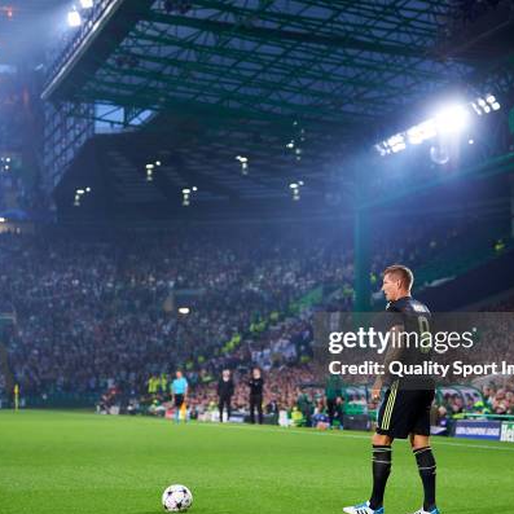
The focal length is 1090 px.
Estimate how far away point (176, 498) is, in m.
10.20
